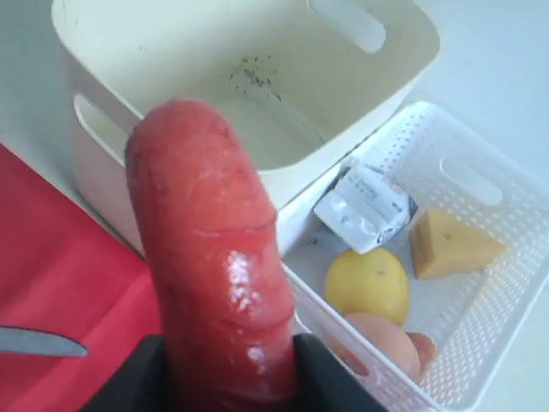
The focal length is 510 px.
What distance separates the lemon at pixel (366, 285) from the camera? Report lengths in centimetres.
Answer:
approximately 34.2 centimetres
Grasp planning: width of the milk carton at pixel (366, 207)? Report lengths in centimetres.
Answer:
approximately 5.3 centimetres
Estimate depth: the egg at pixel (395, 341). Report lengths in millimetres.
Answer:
approximately 308 millimetres
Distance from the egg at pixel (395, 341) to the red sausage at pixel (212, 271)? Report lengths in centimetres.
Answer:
approximately 24.9 centimetres
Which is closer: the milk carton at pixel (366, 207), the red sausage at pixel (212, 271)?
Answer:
the red sausage
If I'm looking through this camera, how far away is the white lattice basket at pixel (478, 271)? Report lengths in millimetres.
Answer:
approximately 436 millimetres
